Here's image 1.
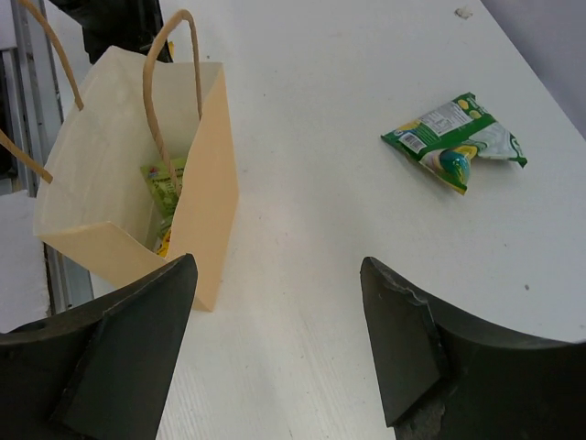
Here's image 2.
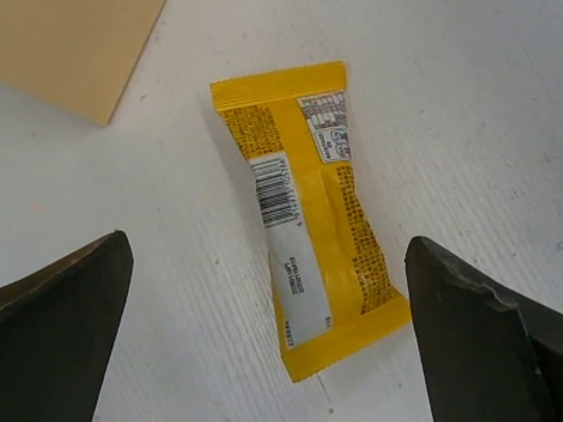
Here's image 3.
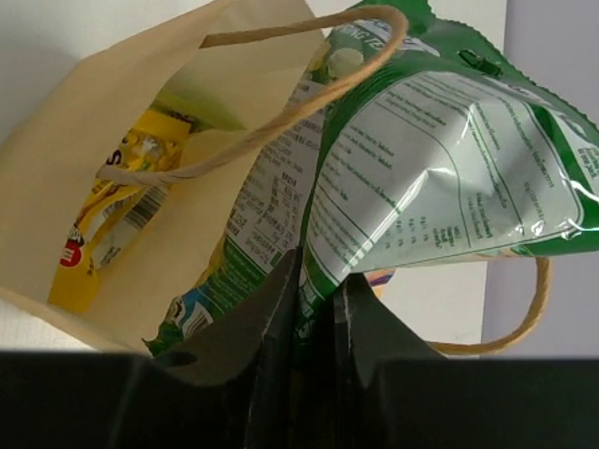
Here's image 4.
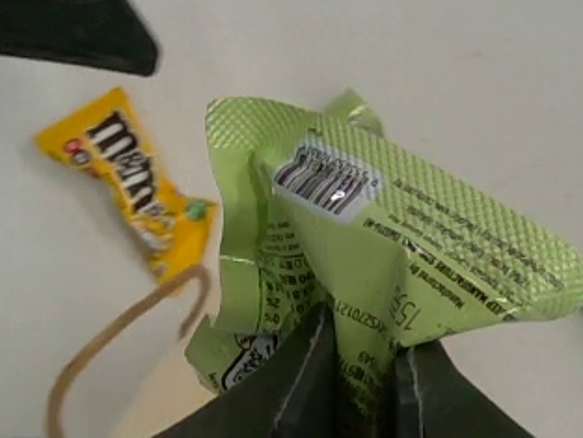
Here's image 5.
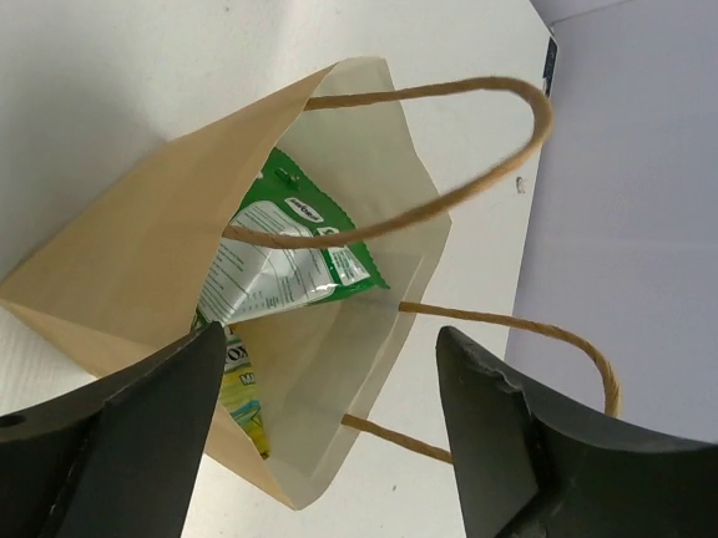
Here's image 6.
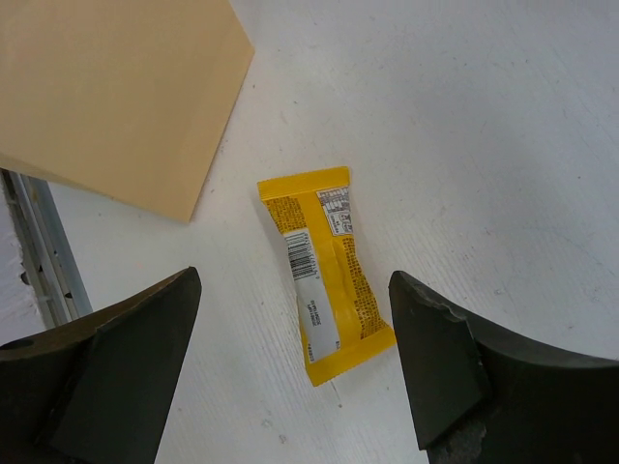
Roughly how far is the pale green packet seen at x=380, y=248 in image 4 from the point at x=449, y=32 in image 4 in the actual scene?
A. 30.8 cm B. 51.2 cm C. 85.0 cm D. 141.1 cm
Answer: B
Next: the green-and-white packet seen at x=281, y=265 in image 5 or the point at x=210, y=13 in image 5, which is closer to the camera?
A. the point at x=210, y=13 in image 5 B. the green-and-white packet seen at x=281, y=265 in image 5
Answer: B
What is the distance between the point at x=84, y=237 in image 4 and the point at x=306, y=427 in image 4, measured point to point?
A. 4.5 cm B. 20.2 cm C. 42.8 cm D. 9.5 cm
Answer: C
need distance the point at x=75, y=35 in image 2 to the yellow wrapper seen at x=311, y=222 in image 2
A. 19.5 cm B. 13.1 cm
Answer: B
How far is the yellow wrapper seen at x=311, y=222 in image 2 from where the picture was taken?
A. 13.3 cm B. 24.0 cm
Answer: B
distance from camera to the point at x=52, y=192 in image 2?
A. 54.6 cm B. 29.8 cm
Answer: B
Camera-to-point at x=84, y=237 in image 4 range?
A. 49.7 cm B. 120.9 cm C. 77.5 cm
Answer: A
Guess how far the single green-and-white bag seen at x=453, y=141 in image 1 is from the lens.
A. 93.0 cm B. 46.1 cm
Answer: B
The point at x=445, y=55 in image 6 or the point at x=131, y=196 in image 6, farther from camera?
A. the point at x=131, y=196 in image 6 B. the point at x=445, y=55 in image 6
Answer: B
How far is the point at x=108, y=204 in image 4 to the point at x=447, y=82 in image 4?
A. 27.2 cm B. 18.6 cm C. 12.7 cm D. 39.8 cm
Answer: A
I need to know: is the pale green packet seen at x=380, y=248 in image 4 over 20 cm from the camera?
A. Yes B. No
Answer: B
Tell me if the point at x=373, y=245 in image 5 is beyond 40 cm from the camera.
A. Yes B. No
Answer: B
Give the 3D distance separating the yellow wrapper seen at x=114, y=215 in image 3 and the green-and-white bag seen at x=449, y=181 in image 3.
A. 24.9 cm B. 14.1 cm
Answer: A
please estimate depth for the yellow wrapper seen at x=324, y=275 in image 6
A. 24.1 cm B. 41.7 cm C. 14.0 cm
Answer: A
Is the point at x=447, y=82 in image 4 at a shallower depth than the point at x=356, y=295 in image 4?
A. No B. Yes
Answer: A
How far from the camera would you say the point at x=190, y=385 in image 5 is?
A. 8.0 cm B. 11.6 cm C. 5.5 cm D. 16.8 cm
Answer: B
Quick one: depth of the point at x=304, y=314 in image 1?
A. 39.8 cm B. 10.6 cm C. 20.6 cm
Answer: A
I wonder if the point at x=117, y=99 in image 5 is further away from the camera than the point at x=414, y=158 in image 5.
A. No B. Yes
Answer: B
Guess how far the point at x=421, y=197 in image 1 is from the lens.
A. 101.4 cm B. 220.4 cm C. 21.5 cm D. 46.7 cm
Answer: D
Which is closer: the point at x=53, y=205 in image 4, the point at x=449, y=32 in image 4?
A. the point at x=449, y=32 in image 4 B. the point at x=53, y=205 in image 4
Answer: B
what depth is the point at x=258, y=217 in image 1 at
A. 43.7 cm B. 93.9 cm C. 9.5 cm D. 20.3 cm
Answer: A
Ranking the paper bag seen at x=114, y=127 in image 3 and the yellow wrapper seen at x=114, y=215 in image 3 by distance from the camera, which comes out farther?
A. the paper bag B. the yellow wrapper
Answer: B
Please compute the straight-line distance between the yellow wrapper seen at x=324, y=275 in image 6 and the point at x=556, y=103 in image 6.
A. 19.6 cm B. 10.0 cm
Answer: A
